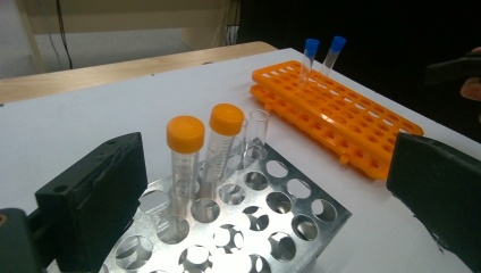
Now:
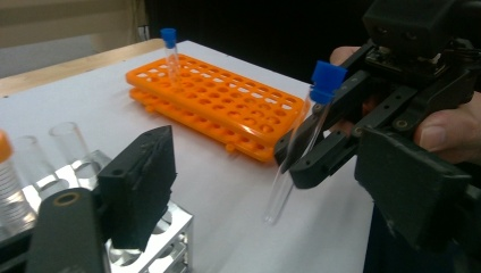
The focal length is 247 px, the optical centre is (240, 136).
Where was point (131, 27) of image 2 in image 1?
[220, 25]
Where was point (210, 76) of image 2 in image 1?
[326, 87]
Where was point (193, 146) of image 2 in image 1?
[305, 149]
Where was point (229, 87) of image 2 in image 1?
[346, 101]
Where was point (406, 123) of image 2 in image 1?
out of view
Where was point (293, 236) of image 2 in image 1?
[408, 260]
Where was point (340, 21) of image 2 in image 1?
[448, 49]
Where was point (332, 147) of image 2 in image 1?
moved
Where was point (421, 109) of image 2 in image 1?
out of view
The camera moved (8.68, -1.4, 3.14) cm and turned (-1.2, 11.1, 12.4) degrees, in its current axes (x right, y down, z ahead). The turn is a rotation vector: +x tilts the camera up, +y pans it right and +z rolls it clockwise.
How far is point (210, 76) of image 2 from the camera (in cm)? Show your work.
In image 1: (326, 87)
Lens distortion: small
Corrected for the turn = (326, 87) rotated by (1.2, -11.1, -12.4) degrees = (263, 72)
Disparity in x = 263 − 210 = 53 px
Pixels from centre = 263 − 240 = 23 px
Depth = (focal length × move right − pixels from centre × move ahead) ÷ disparity = (247 × 8.68 − 23 × 3.14) ÷ 53 = (2143.96 − 72.22) ÷ 53 = 2071.74 ÷ 53 = 39.1 cm
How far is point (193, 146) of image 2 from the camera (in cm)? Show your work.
In image 1: (305, 149)
Lens distortion: small
Corrected for the turn = (305, 149) rotated by (1.2, -11.1, -12.4) degrees = (257, 135)
Disparity in x = 257 − 193 = 64 px
Pixels from centre = 257 − 240 = 17 px
Depth = (focal length × move right − pixels from centre × move ahead) ÷ disparity = (247 × 8.68 − 17 × 3.14) ÷ 64 = (2143.96 − 53.38) ÷ 64 = 2090.58 ÷ 64 = 32.7 cm
